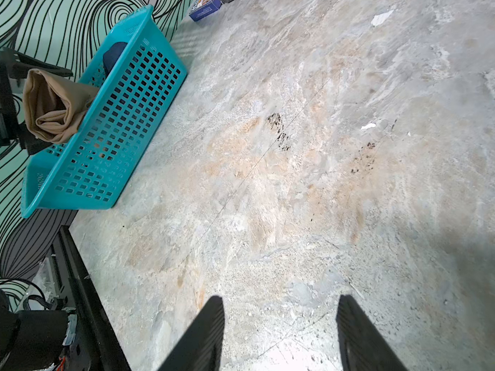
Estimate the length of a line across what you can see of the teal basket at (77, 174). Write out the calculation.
Actual size ≈ 30.0 cm
Opposite edges: (55, 208), (163, 35)
Size in the image = √((163 − 55)² + (208 − 35)²) = 204 px
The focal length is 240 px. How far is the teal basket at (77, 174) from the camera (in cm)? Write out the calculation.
Depth = focal length × actual size ÷ size in the image = 240 × 30.0 ÷ 204 = 35.3 cm
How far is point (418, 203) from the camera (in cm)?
15.8
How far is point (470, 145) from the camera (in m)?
0.15
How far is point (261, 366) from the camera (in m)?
0.17
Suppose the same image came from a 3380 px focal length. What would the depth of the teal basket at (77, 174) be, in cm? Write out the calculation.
Depth = focal length × actual size ÷ size in the image = 3380 × 30.0 ÷ 204 = 497.1 cm
